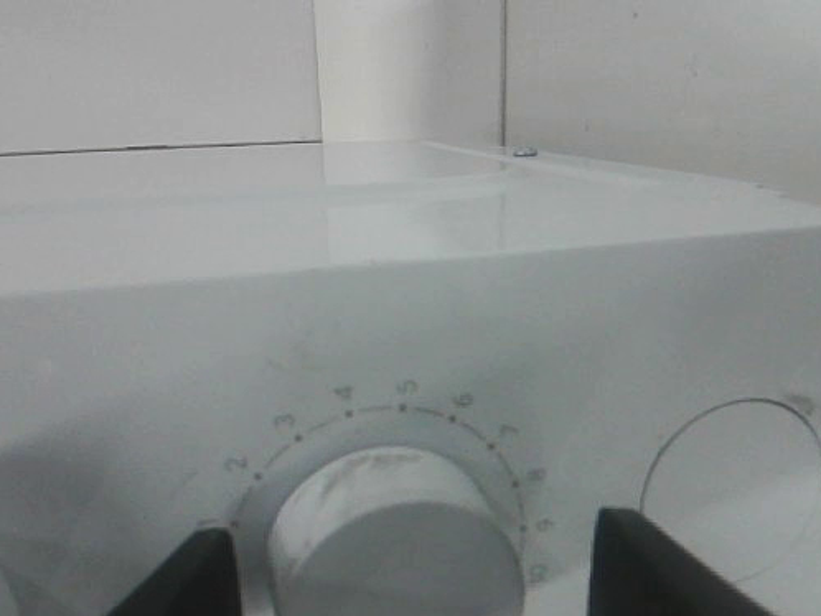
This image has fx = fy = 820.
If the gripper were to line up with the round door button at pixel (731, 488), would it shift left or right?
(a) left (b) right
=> b
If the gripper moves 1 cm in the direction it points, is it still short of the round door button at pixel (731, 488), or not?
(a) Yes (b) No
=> a
